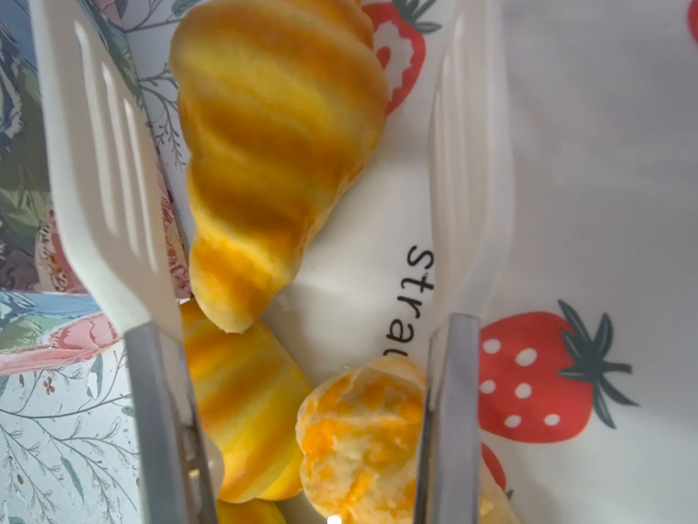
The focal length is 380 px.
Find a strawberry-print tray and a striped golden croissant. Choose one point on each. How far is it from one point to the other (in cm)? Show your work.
Strawberry-print tray: at (676, 353), depth ~ 12.7 cm
Striped golden croissant: at (277, 70), depth ~ 12.5 cm
Offset across the image ~ 15.8 cm
Depth offset = 12.7 - 12.5 = 0.2 cm
Distance = sqrt(offset across the image**2 + depth offset**2) = sqrt(15.8**2 + 0.2**2) = 15.8 cm
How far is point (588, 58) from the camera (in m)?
0.133
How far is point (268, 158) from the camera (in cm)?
13.1
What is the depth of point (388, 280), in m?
0.165
